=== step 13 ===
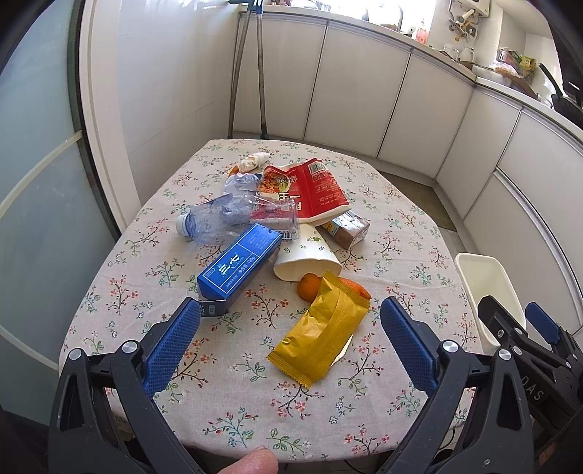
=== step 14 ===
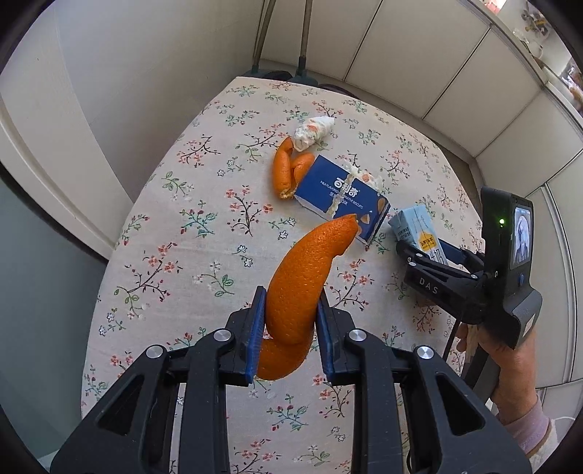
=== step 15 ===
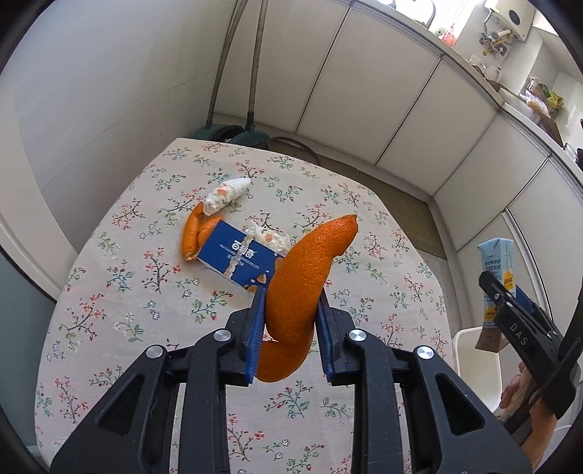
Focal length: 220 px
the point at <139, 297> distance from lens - 21 centimeters
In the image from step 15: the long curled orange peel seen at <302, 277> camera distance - 10 centimeters
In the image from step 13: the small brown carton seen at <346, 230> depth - 33 centimeters
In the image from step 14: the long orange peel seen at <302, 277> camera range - 11 centimeters
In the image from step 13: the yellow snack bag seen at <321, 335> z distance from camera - 22 centimeters
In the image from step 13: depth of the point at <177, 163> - 66 centimeters
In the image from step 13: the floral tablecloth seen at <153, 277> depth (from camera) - 26 centimeters
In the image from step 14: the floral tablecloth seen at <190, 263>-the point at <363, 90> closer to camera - the floral tablecloth seen at <190, 263>
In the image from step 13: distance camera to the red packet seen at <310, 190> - 32 centimeters
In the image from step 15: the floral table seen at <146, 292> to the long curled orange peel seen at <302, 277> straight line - 21 centimeters
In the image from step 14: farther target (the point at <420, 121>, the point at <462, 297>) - the point at <420, 121>
